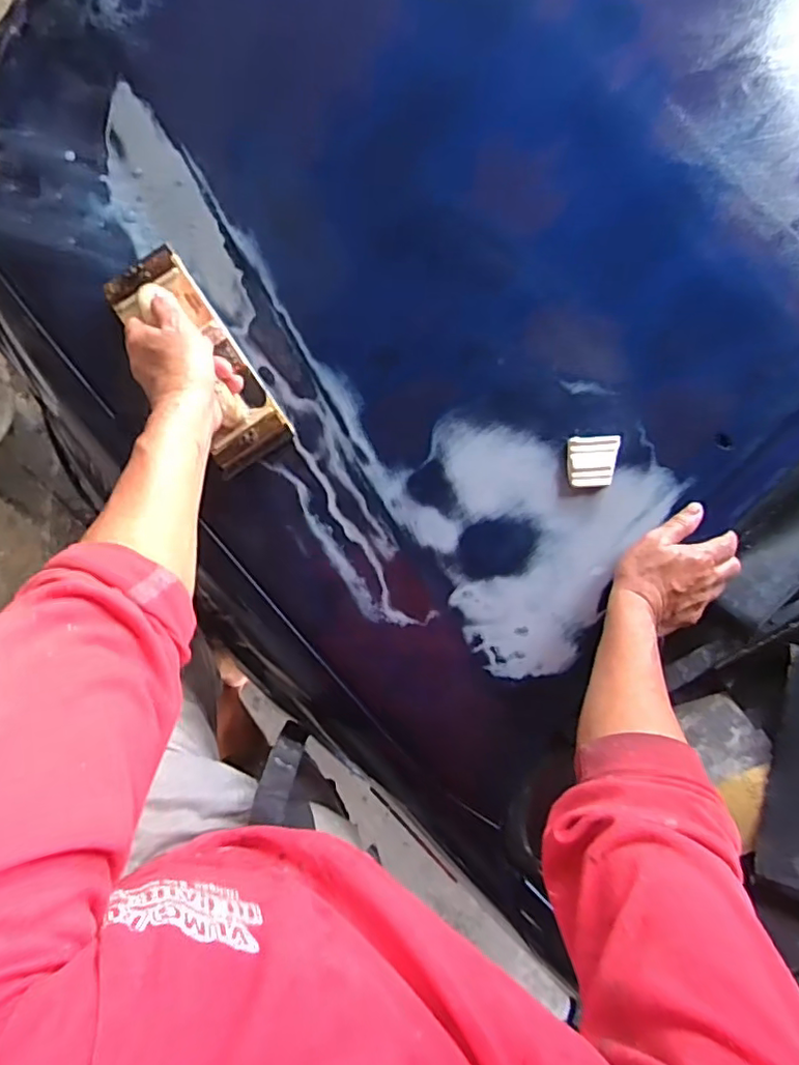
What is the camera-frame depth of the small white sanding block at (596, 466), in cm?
61.2
